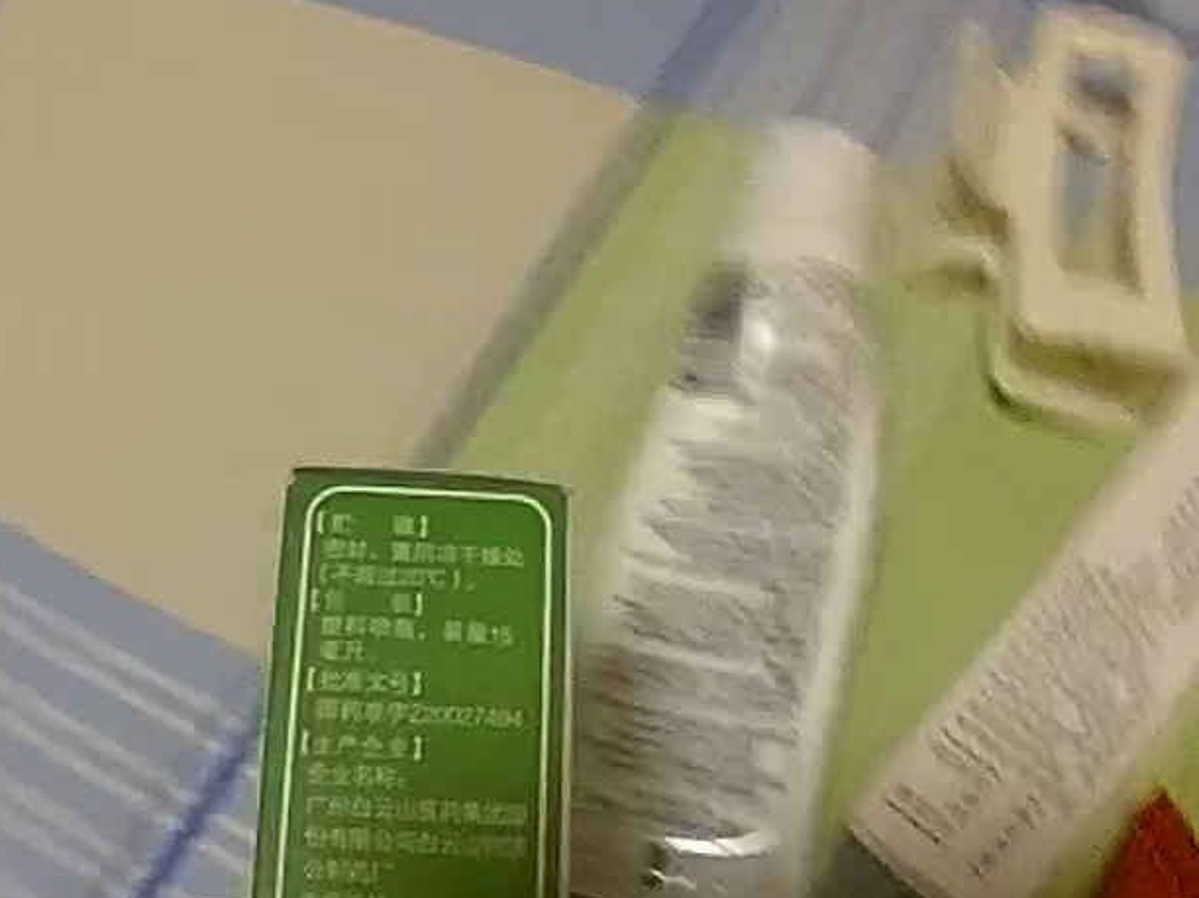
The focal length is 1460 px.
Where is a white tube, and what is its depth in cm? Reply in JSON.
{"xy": [748, 536], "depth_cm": 21.9}
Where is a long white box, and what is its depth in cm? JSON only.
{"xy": [1115, 632], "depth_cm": 17.2}
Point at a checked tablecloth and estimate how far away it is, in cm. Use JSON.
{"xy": [95, 222], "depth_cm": 28.7}
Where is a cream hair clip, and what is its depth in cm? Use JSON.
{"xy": [1072, 222], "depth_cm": 22.7}
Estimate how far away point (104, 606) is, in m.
0.243
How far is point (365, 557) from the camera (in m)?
0.144
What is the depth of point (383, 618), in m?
0.141
